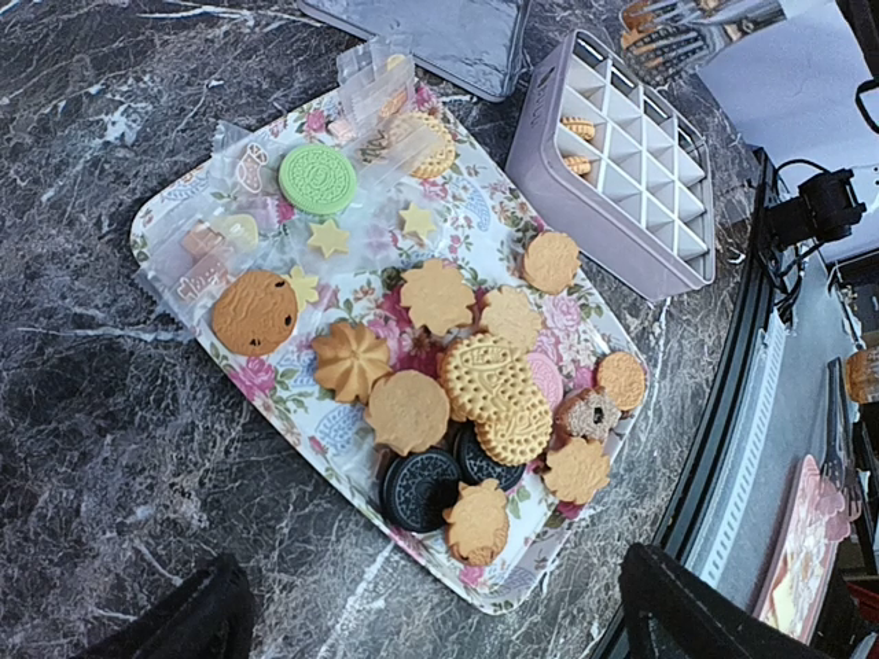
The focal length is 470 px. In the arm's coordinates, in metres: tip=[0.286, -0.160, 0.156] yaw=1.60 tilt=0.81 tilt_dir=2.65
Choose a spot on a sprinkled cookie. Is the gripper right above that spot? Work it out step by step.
Sprinkled cookie: pixel (254, 315)
Spot straight below the gripper: (303, 509)
Error right in the picture ≈ -0.028 m
Error up in the picture ≈ 0.093 m
Picture right, in the arm's axes = (cos(yaw), sin(yaw)) = (cos(1.60), sin(1.60)) = (-0.029, 1.000)
Picture up, in the arm's axes = (-sin(yaw), cos(yaw)) = (-1.000, -0.029)
Move = error right × picture right + error up × picture up = -0.028 × (-0.029, 1.000) + 0.093 × (-1.000, -0.029) = (-0.092, -0.031) m
New position = tip + move = (0.286, -0.160) + (-0.092, -0.031) = (0.194, -0.191) m
Distance to move = √((-0.092)² + (-0.031)²) = 0.097 m
Lined up (within 0.02 m)? 0.097 ≥ 0.02, so no
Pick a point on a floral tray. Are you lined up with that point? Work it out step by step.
Floral tray: pixel (489, 225)
Spot straight below the gripper: (303, 509)
Error right in the picture ≈ 0.113 m
Error up in the picture ≈ 0.172 m
Picture right, in the arm's axes = (cos(yaw), sin(yaw)) = (cos(1.60), sin(1.60)) = (-0.029, 1.000)
Picture up, in the arm's axes = (-sin(yaw), cos(yaw)) = (-1.000, -0.029)
Move = error right × picture right + error up × picture up = 0.113 × (-0.029, 1.000) + 0.172 × (-1.000, -0.029) = (-0.175, 0.108) m
New position = tip + move = (0.286, -0.160) + (-0.175, 0.108) = (0.111, -0.052) m
Distance to move = √((-0.175)² + 0.108²) = 0.206 m
Lined up (within 0.02 m)? 0.206 ≥ 0.02, so no
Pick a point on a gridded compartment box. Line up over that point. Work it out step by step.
Gridded compartment box: pixel (639, 213)
Spot straight below the gripper: (303, 509)
Error right in the picture ≈ 0.217 m
Error up in the picture ≈ 0.189 m
Picture right, in the arm's axes = (cos(yaw), sin(yaw)) = (cos(1.60), sin(1.60)) = (-0.029, 1.000)
Picture up, in the arm's axes = (-sin(yaw), cos(yaw)) = (-1.000, -0.029)
Move = error right × picture right + error up × picture up = 0.217 × (-0.029, 1.000) + 0.189 × (-1.000, -0.029) = (-0.195, 0.212) m
New position = tip + move = (0.286, -0.160) + (-0.195, 0.212) = (0.091, 0.052) m
Distance to move = √((-0.195)² + 0.212²) = 0.288 m
Lined up already (within 0.02 m)? 0.288 ≥ 0.02, so no
